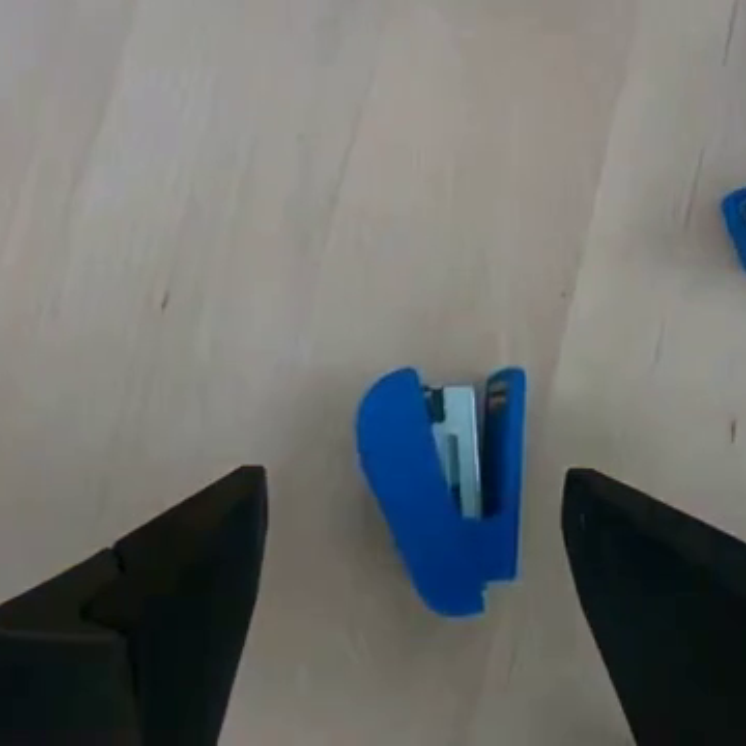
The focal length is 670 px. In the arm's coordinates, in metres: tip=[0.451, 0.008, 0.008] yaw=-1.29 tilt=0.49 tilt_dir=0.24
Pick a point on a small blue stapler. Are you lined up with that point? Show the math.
Small blue stapler: at (448, 488)
Where the gripper would land: (412, 496)
Gap right in the image ≈ 0.005 m
Gap up in the image ≈ 0.002 m
Image right, in the arm's axes = (cos(yaw), sin(yaw)) = (cos(-1.29), sin(-1.29)) = (0.277, -0.961)
Image up, in the arm's axes = (-sin(yaw), cos(yaw)) = (0.961, 0.277)
Move = gap right · image right + gap up · image up = 0.005 · (0.277, -0.961) + 0.002 · (0.961, 0.277) = (0.003, -0.004) m
Target = tip + move = (0.451, 0.008) + (0.003, -0.004) = (0.454, 0.004) m
Length of the move = √(0.003² + (-0.004)²) = 0.005 m
Lined up (within 0.02 m)? 0.005 < 0.02, so yes
